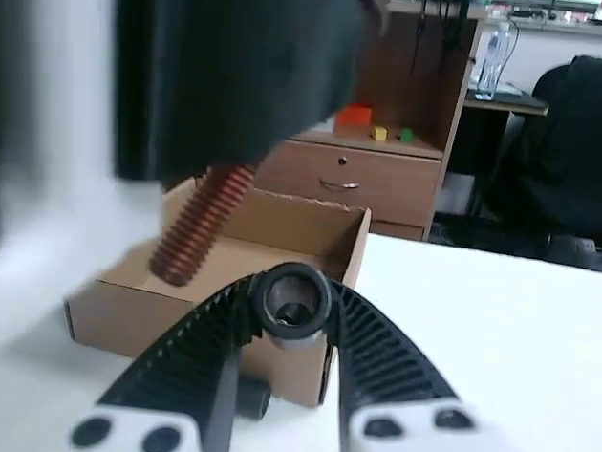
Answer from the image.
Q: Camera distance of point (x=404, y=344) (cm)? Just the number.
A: 10.1
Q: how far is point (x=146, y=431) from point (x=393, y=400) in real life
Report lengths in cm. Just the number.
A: 4.6
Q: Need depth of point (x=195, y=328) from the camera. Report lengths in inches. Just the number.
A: 4.3
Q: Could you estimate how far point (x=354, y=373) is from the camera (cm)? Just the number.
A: 9.2
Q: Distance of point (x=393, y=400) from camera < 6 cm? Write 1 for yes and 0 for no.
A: 0
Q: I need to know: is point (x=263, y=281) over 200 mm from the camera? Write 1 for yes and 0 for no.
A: 0
